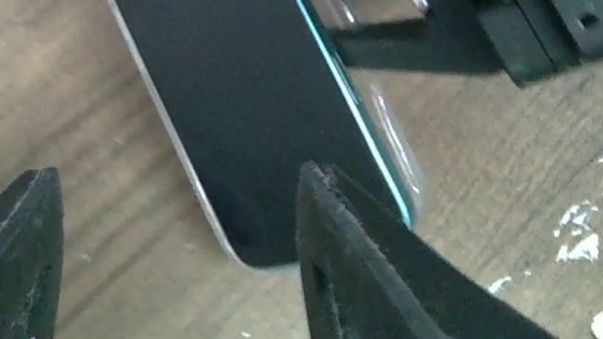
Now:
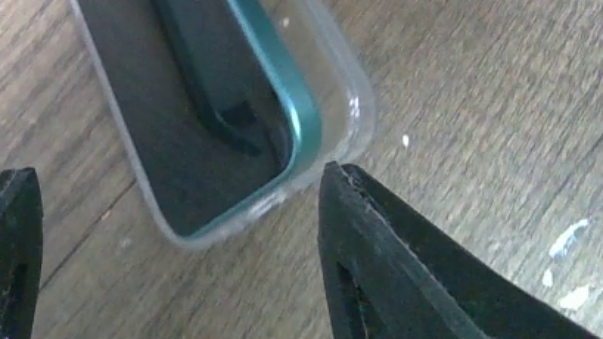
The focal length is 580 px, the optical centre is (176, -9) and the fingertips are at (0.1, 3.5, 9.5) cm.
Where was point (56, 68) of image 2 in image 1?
[143, 103]
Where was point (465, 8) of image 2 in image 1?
[448, 119]
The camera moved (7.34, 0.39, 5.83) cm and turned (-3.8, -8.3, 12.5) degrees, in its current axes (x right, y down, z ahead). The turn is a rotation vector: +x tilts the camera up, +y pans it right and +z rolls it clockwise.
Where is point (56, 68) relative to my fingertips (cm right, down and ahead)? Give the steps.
Match in image 1: (143, 103)
Lens distortion: small
Corrected for the turn = (143, 103) rotated by (3.8, 8.3, -12.5) degrees = (247, 60)
Disparity in x = 247 - 56 = 191 px
Pixels from centre = 247 - 176 = 71 px
Depth = (focal length * move right - pixels from centre * move ahead) / disparity = (580 * 7.34 - 71 * 5.83) / 191 = (4257.2 - 413.93) / 191 = 3843.27 / 191 = 20.1 cm
Right of the camera = (x - centre x) * depth / focal length = (56 - 176) * 20.1 / 580 = -4.2 cm
Down from the camera = (y - centre y) * depth / focal length = (68 - (-9)) * 20.1 / 580 = 2.7 cm
From the fingertips = (right, down, depth) - fingertips = (-4.2, 2.7, 20.1) - (0.1, 3.5, 9.5) = (-4.3, -0.8, 10.6) cm
Is that point where the fingertips would close? no
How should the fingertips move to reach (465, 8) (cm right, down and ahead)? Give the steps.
Match in image 1: (448, 119)
Lens distortion: small
Corrected for the turn = (448, 119) rotated by (3.8, 8.3, -12.5) degrees = (574, 13)
Disparity in x = 574 - 465 = 109 px
Pixels from centre = 574 - 176 = 398 px
Depth = (focal length * move right - pixels from centre * move ahead) / disparity = (580 * 7.34 - 398 * 5.83) / 109 = (4257.2 - 2320.34) / 109 = 1936.86 / 109 = 17.8 cm
Right of the camera = (x - centre x) * depth / focal length = (465 - 176) * 17.8 / 580 = 8.9 cm
Down from the camera = (y - centre y) * depth / focal length = (8 - (-9)) * 17.8 / 580 = 0.5 cm
From the fingertips = (right, down, depth) - fingertips = (8.9, 0.5, 17.8) - (0.1, 3.5, 9.5) = (8.8, -3.0, 8.3) cm
Is that point where the fingertips would close? no
